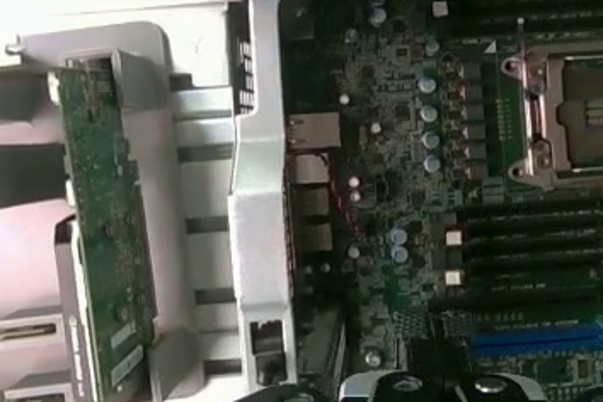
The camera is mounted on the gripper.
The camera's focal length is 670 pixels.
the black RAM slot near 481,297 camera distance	0.35 m
